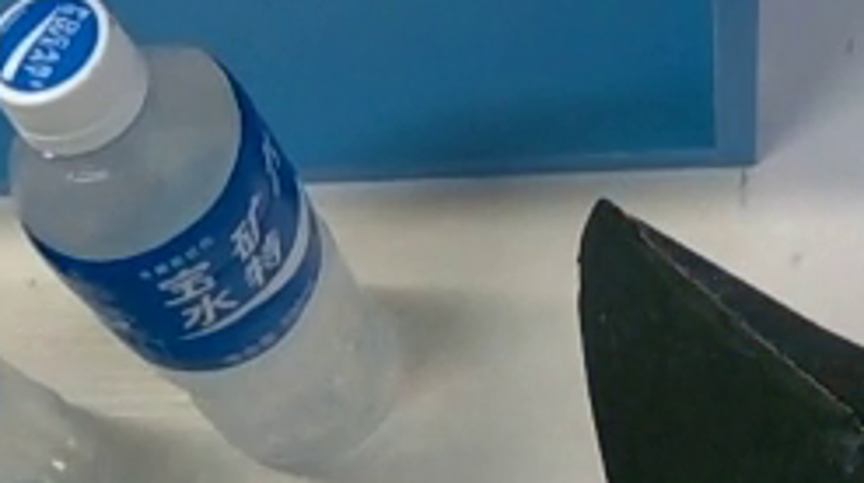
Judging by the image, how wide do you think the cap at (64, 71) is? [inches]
~1.1 inches

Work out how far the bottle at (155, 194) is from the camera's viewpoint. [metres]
~0.303 metres

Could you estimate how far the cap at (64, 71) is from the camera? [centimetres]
~28.1 centimetres

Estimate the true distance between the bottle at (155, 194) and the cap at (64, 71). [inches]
~1.5 inches

